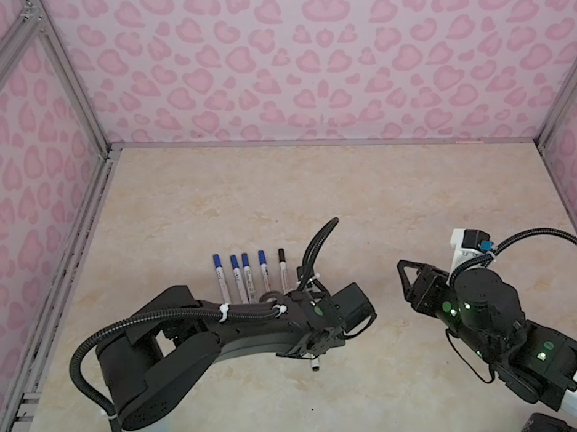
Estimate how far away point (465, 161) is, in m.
1.204
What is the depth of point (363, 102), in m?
1.173
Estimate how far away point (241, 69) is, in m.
1.095
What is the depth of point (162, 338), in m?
0.521
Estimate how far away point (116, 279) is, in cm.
98.8
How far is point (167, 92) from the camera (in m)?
1.144
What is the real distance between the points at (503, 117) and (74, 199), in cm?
111.3
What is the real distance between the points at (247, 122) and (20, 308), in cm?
66.1
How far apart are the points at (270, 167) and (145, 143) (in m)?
0.362
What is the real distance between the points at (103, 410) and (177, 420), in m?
0.346
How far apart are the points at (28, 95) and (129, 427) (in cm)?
76.4
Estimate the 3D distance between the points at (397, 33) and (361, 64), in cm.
10.7
